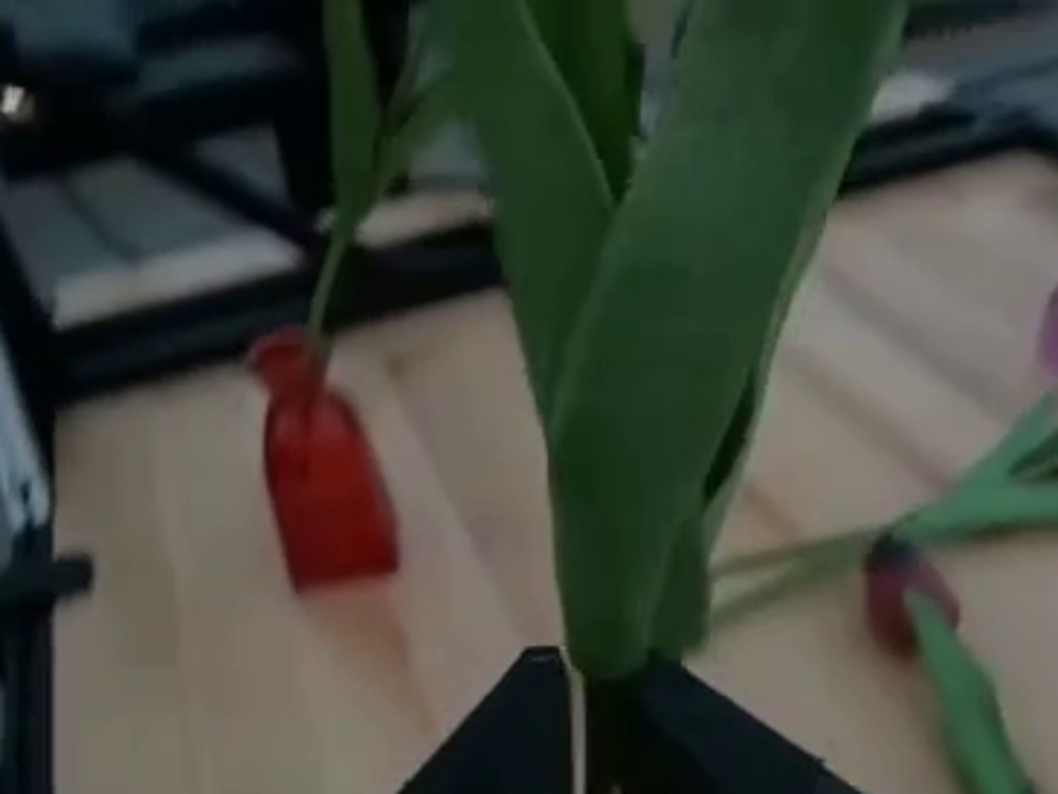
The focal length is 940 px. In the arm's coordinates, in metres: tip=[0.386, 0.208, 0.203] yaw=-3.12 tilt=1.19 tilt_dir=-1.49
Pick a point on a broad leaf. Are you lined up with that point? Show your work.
Broad leaf: at (662, 375)
Spot straight below the gripper: (602, 679)
Offset right in the image ≈ 0.010 m
Offset up in the image ≈ 0.020 m
Image right, in the arm's axes = (cos(yaw), sin(yaw)) = (cos(-3.12), sin(-3.12)) = (-1.000, -0.022)
Image up, in the arm's axes = (-sin(yaw), cos(yaw)) = (0.022, -1.000)
Move = offset right · image right + offset up · image up = 0.010 · (-1.000, -0.022) + 0.020 · (0.022, -1.000) = (-0.010, -0.020) m
Target = tip + move = (0.386, 0.208) + (-0.010, -0.020) = (0.376, 0.188) m
Distance to move = √((-0.010)² + (-0.020)²) = 0.022 m
Lined up (within 0.02 m)? 0.022 ≥ 0.02, so no
